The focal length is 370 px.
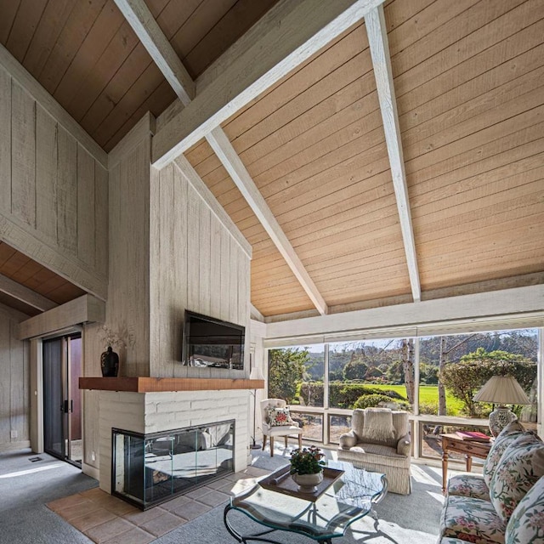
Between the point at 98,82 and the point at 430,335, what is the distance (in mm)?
4972

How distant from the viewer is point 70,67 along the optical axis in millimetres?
3621

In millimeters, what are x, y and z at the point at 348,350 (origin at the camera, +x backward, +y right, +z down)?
(-6031, 1236, 1278)

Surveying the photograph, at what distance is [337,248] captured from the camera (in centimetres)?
475

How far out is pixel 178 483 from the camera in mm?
3652

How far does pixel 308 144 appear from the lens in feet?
11.8

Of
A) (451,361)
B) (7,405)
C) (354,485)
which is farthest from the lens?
(7,405)

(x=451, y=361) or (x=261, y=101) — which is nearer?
(x=261, y=101)

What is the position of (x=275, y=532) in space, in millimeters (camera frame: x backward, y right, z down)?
(-2936, 30, 2061)

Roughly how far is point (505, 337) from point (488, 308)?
0.48m

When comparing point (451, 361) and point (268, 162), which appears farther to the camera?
point (451, 361)

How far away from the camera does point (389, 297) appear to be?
5.36m

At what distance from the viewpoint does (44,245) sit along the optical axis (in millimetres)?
3742

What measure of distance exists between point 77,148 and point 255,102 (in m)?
2.18

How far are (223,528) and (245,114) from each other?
3.59 meters

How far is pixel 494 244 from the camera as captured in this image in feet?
13.5

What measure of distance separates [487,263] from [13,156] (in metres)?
5.21

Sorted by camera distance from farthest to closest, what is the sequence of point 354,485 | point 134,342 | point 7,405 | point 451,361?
point 7,405, point 451,361, point 134,342, point 354,485

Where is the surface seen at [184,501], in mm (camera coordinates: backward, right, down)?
(-3494, -828, 2165)

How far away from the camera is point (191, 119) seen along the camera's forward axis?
3.29 meters

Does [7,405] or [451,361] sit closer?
[451,361]

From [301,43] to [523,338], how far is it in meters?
4.25

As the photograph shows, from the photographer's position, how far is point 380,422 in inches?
173
